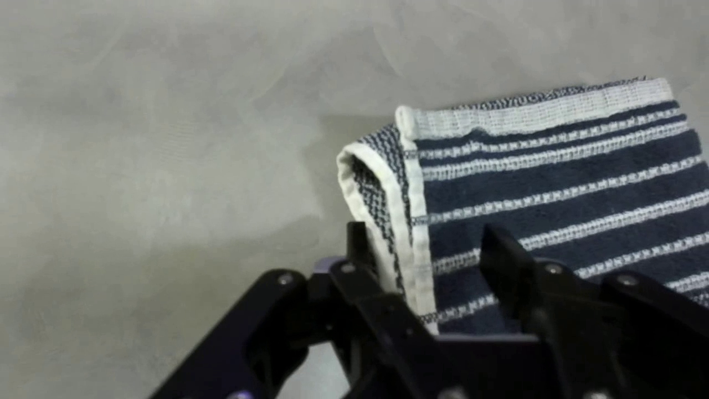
Prompt: How far apart are the spot at pixel (109, 109) and the spot at pixel (653, 255) in real space, point to point? (in cm) No need to be exact.
Response: 25 centimetres

Prompt: Given the spot at pixel (595, 76) and the spot at pixel (68, 39), return the one closer to the camera.
Response: The spot at pixel (68, 39)

Prompt: I want to know how far the spot at pixel (201, 22) is from the camera. (in cm) No need to be exact.
Response: 19 centimetres

Prompt: At what distance from the camera does the spot at pixel (615, 32) appear? (in cm) No need to be exact.
Response: 29 centimetres

Prompt: What's farther from the viewpoint: the spot at pixel (676, 181) or the spot at pixel (109, 109)?
Response: The spot at pixel (676, 181)

Prompt: Depth to the spot at pixel (653, 255), please. (in cm) No need to be exact.
Response: 19 centimetres

